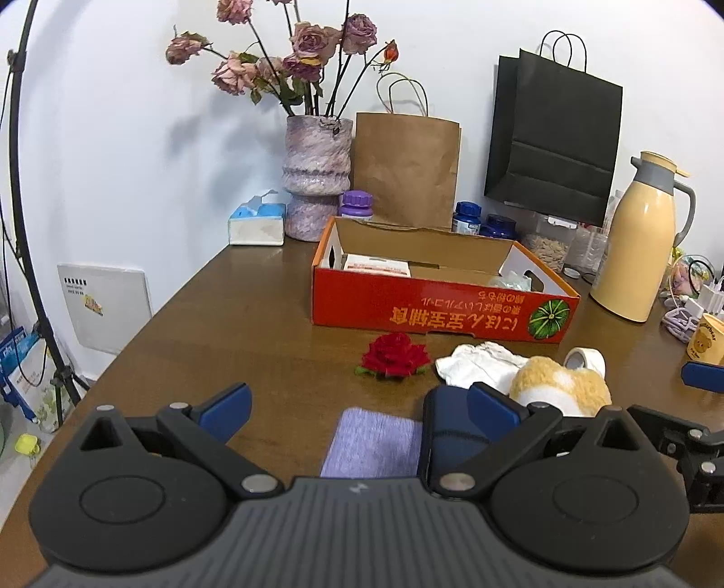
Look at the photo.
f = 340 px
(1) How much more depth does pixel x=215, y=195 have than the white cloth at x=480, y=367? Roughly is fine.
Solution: Approximately 0.39 metres.
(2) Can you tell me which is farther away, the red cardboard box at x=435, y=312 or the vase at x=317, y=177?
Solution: The vase, by depth.
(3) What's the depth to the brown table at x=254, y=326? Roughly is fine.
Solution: It's roughly 0.36 metres from the lens.
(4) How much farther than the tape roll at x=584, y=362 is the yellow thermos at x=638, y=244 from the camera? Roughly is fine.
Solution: I'd say 0.15 metres.
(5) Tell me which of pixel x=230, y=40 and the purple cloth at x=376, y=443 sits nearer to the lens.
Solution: the purple cloth at x=376, y=443
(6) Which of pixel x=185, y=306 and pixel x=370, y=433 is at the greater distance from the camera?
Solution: Pixel x=185, y=306 is deeper.
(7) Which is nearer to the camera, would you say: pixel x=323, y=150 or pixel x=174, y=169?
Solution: Pixel x=323, y=150 is closer to the camera.
